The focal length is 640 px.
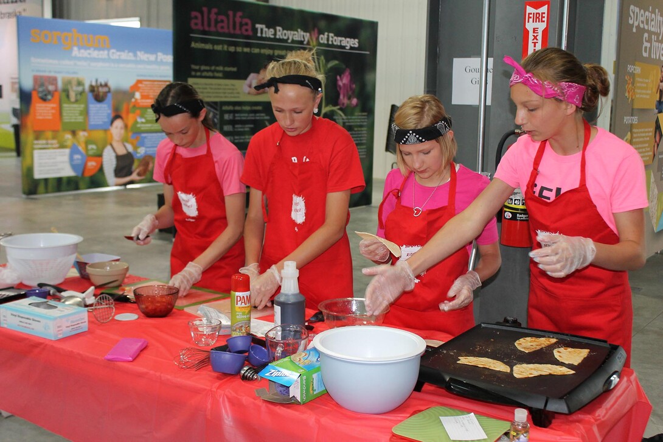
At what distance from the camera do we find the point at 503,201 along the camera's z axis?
216 centimetres

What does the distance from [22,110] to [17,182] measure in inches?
104

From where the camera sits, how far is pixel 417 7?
10961mm

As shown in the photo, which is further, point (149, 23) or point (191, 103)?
point (149, 23)

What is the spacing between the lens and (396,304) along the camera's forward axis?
2283mm

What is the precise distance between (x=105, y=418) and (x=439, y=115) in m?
1.41

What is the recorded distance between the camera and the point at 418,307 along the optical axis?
223cm

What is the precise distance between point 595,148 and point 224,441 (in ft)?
4.51

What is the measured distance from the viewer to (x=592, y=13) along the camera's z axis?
3.33 metres

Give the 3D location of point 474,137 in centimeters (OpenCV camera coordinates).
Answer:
(81, -47, 364)

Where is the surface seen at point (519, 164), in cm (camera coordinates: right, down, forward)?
(62, -19, 212)

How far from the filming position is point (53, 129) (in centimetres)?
915

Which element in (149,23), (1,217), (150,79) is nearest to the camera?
(1,217)

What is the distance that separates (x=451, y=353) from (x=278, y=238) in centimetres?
116

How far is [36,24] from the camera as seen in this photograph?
29.0 feet

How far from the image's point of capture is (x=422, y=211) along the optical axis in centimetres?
229

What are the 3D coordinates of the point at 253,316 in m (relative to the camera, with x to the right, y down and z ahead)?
(-0.26, 0.32, 2.19)

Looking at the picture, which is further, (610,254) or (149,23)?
(149,23)

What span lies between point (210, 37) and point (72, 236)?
4.35 meters

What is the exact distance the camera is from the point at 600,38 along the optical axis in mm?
3326

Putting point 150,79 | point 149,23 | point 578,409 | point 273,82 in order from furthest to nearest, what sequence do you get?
point 149,23
point 150,79
point 273,82
point 578,409

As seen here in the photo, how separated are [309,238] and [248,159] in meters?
0.45
